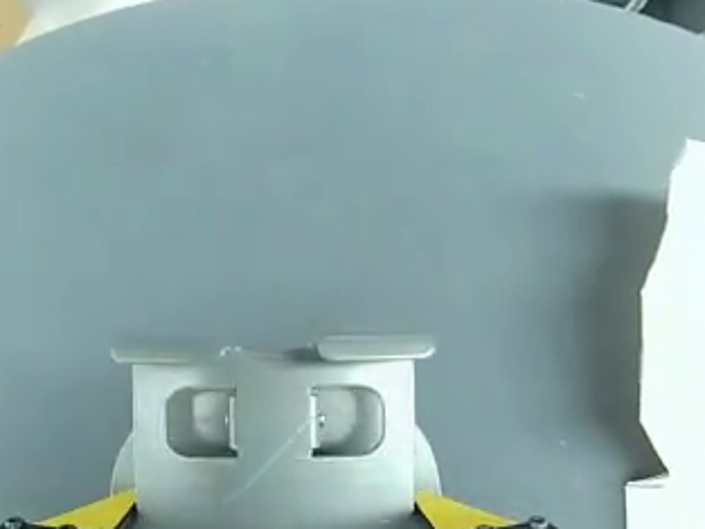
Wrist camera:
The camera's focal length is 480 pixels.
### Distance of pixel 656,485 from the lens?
Approximately 23.0 cm.

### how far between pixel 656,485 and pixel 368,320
Approximately 21.4 cm.

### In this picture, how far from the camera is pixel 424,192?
Approximately 29.2 cm.

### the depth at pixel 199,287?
Approximately 26.0 cm.

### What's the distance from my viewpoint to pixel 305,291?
Approximately 26.4 cm.

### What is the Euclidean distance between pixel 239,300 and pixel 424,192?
Approximately 13.0 cm.

